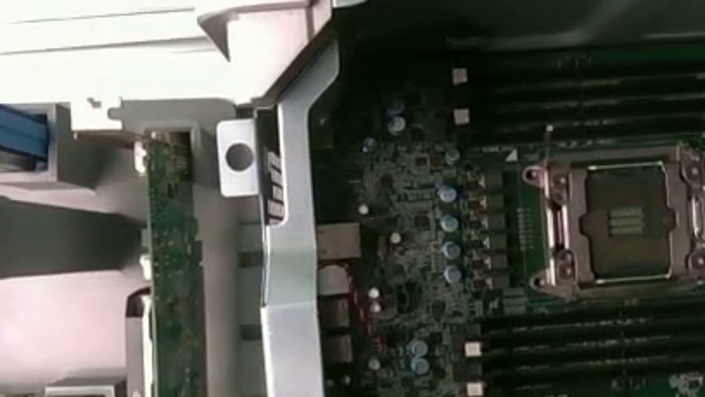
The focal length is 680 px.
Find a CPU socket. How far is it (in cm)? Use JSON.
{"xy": [626, 223], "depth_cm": 35.2}
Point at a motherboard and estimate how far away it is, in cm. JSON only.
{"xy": [607, 263], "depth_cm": 35.2}
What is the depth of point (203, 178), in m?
0.34
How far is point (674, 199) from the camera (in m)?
0.35
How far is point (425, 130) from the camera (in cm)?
35.3
